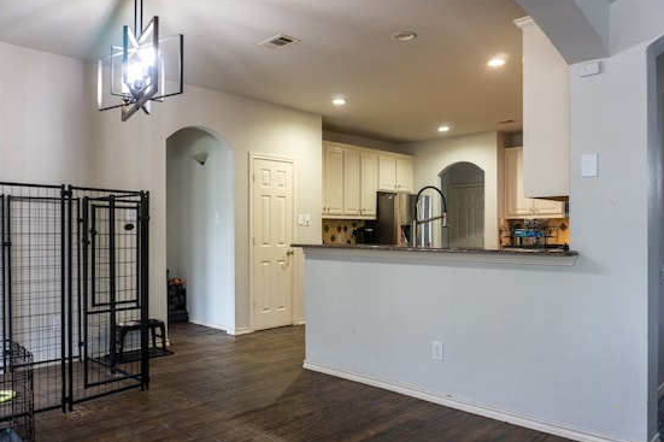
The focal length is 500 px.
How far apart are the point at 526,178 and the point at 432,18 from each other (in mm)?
1259

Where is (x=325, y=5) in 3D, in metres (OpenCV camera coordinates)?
(-0.04, -1.36, 3.21)

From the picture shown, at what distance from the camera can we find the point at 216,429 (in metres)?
2.80

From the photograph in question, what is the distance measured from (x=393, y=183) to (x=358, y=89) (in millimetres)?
2775

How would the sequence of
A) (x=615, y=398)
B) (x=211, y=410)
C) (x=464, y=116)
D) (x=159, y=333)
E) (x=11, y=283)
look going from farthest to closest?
1. (x=464, y=116)
2. (x=159, y=333)
3. (x=11, y=283)
4. (x=211, y=410)
5. (x=615, y=398)

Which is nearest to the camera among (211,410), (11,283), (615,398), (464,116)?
(615,398)

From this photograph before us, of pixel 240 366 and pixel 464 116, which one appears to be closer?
pixel 240 366

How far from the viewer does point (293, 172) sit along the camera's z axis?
599cm

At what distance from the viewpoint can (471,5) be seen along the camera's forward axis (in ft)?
10.6

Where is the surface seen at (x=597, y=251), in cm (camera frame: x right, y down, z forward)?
(138, 16, 268)

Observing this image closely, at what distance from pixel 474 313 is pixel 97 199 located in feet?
8.36

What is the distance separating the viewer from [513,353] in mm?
2956

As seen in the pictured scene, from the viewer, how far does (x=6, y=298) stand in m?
3.75

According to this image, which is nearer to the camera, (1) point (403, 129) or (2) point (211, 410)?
(2) point (211, 410)

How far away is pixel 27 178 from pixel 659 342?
473 centimetres

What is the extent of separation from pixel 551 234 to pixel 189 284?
16.4 feet

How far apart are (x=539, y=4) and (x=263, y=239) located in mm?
3880

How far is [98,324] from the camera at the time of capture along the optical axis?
13.5 ft

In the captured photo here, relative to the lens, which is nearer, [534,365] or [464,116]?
[534,365]

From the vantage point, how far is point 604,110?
2691 millimetres

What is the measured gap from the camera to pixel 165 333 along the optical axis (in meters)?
4.65

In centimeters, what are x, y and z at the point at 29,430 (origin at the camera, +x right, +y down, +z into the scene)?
(-159, 110, 257)

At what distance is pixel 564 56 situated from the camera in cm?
275
